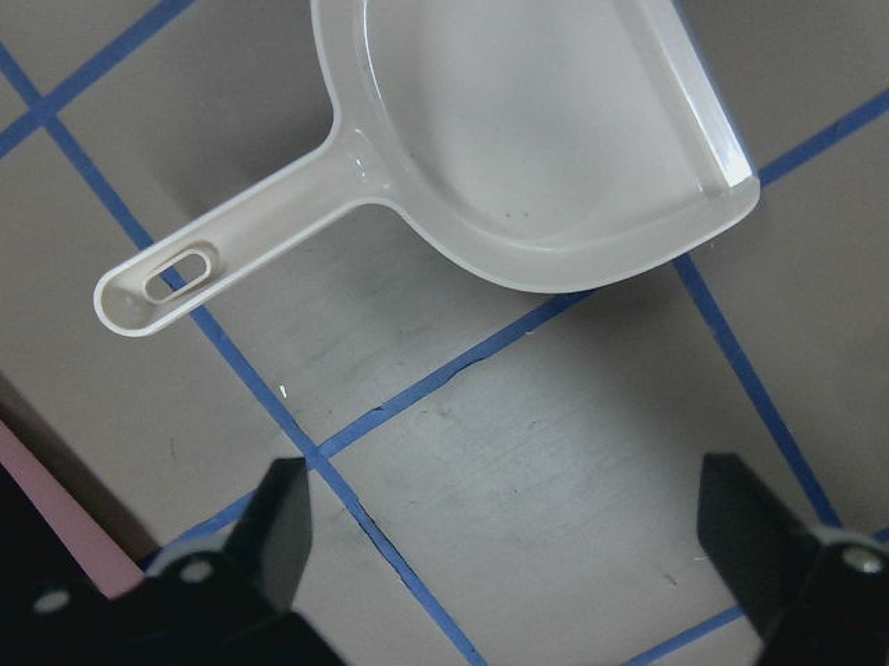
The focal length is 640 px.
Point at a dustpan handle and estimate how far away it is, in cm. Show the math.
Position in the image: (143, 294)
Edge pixels: (102, 320), (367, 158)
Size in pixels = √((367 − 102)² + (320 − 158)²) = 311 px
True size ≈ 14.8 cm
Depth = focal length × true size ÷ size in pixels = 640 × 14.8 ÷ 311 = 30.5 cm
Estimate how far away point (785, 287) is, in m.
0.351
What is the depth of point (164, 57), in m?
0.332
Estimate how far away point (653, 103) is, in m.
0.306
